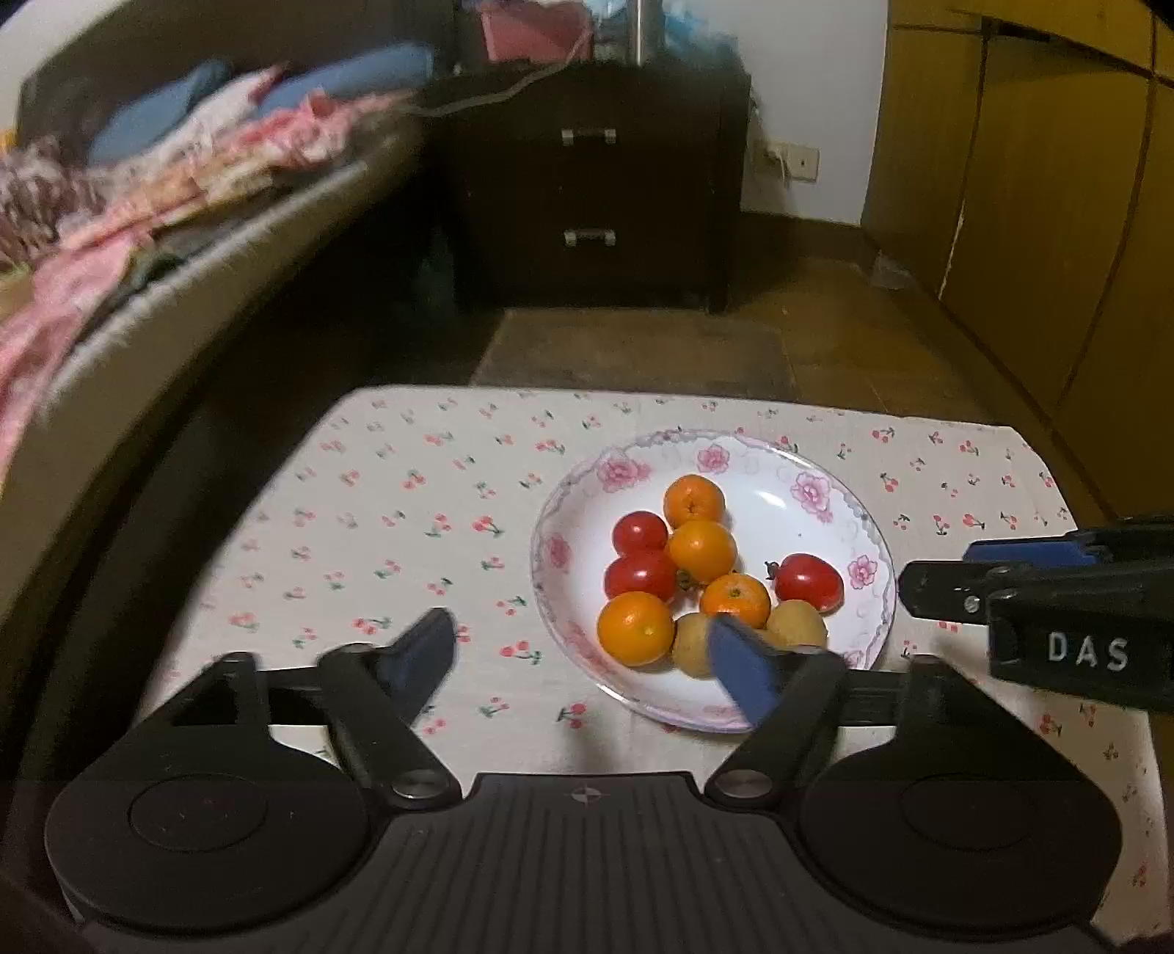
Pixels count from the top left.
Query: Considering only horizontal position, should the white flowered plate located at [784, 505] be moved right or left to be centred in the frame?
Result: left
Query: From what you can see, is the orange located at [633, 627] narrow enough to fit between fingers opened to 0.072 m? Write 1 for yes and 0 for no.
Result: 1
